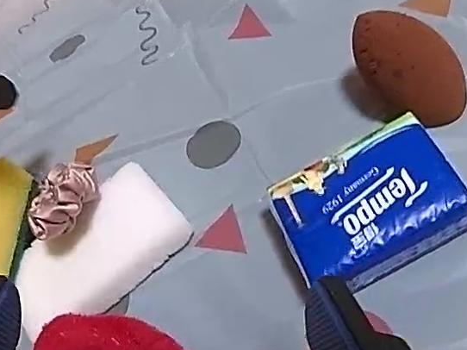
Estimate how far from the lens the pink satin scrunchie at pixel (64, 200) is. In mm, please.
About 248 mm.
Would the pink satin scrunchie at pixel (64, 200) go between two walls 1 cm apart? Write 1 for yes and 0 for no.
0
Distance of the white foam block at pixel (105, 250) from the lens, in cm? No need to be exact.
About 26 cm from the camera.
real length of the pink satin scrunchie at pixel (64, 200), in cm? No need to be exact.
That's around 5 cm.
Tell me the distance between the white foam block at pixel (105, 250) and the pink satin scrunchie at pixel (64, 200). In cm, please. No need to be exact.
They're about 3 cm apart.
